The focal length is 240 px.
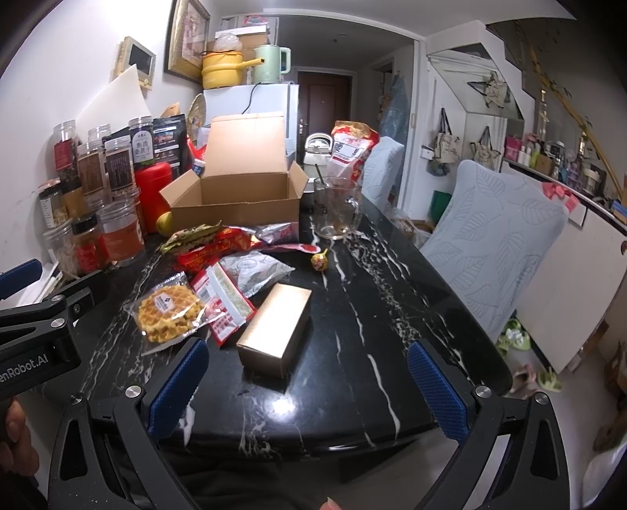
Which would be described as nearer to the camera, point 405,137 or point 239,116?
point 239,116

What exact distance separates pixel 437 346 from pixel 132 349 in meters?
0.37

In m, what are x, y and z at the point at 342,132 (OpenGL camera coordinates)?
(0.089, 0.361, -0.566)

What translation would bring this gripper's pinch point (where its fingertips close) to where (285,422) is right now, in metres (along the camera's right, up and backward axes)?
(-0.022, -0.098, -0.050)

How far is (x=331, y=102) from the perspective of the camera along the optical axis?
3336 millimetres

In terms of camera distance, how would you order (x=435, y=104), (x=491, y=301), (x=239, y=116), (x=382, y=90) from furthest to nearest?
(x=382, y=90)
(x=435, y=104)
(x=239, y=116)
(x=491, y=301)

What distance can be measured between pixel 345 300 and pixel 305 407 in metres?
0.16

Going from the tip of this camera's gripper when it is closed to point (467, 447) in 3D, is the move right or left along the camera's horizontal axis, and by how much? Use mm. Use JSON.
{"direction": "right", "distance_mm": 40}

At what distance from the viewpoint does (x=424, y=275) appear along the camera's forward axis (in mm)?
382

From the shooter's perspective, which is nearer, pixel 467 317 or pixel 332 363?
pixel 332 363

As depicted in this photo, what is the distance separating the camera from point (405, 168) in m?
2.00

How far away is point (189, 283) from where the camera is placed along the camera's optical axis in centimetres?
33.5

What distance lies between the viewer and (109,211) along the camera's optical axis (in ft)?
1.11

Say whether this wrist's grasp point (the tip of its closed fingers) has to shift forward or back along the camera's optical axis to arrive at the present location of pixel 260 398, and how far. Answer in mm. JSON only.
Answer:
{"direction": "forward", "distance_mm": 68}

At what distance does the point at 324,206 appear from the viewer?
43.3 cm

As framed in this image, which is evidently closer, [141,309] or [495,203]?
[141,309]

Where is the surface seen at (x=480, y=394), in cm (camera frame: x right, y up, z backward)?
(5.9, -4.3, -5.9)

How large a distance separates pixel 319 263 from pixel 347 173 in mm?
302

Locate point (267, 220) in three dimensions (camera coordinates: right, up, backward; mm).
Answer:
(-72, 83, -411)

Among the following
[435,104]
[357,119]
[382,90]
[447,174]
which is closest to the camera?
[435,104]

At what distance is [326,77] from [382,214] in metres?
3.88

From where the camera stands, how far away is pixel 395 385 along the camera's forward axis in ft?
0.70

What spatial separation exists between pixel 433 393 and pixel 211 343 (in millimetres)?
234

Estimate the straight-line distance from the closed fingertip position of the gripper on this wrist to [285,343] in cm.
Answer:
8.9

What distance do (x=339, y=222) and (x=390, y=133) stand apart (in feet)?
6.90

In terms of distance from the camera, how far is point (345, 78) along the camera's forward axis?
307.8 centimetres

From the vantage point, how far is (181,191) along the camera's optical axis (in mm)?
431
